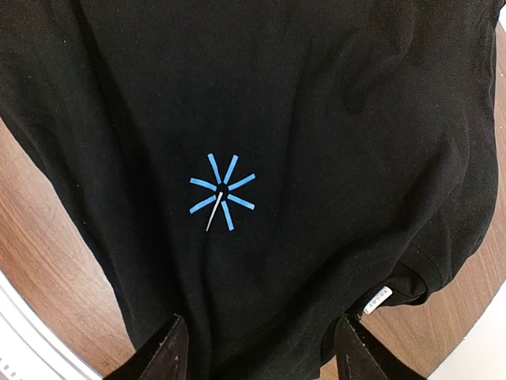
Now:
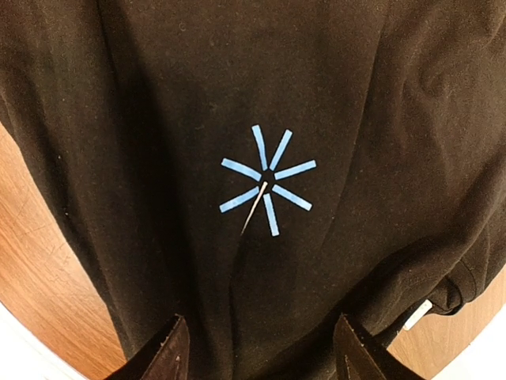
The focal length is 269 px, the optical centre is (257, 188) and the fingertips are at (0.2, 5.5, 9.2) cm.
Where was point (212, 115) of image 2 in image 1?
[182, 150]
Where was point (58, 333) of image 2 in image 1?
[73, 327]
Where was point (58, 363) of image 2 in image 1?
[72, 358]
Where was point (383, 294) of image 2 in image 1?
[334, 278]
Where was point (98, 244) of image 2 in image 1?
[108, 240]
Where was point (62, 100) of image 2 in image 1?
[80, 147]
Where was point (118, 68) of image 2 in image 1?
[116, 123]
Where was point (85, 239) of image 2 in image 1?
[98, 240]
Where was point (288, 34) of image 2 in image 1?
[231, 88]
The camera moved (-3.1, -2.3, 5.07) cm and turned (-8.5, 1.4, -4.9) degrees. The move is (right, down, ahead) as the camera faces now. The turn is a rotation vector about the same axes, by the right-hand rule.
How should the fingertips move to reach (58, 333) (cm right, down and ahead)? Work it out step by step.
Same point in image 1: (73, 327)
Lens distortion: too large to triangulate
Estimated depth ~ 13.4 cm
Right of the camera ~ -14.1 cm
Down from the camera ~ 10.3 cm
From the fingertips = (right, down, depth) - fingertips = (-14.1, 10.3, 13.4) - (0.2, 5.5, 9.2) = (-14.3, 4.8, 4.2) cm
If I closed now, would that point be between the fingertips? no
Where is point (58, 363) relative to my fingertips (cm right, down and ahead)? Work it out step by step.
Same point in image 1: (72, 358)
Lens distortion: too large to triangulate
Estimated depth ~ 14.0 cm
Right of the camera ~ -15.8 cm
Down from the camera ~ 13.9 cm
From the fingertips = (right, down, depth) - fingertips = (-15.8, 13.9, 14.0) - (0.2, 5.5, 9.2) = (-16.0, 8.4, 4.8) cm
If I closed now, would that point be between the fingertips? no
